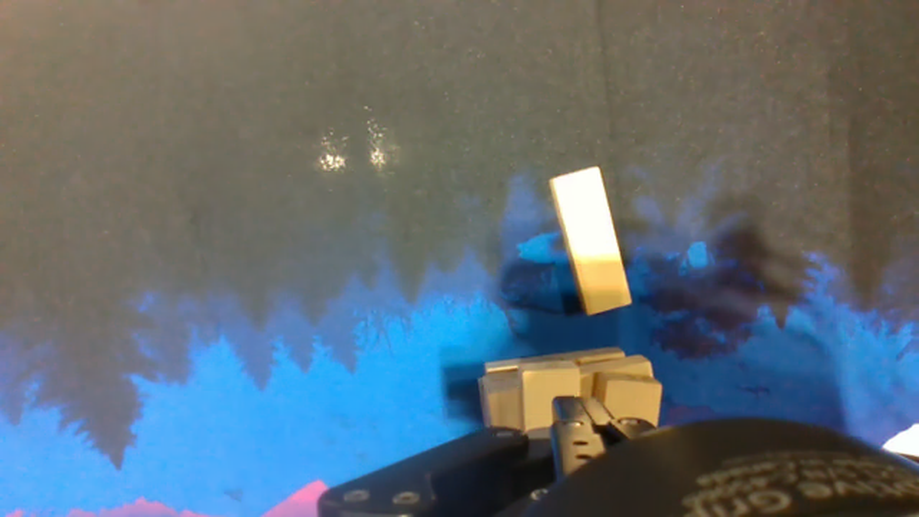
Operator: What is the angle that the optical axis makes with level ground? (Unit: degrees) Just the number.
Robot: 85
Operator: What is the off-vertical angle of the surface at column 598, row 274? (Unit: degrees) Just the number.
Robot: 88
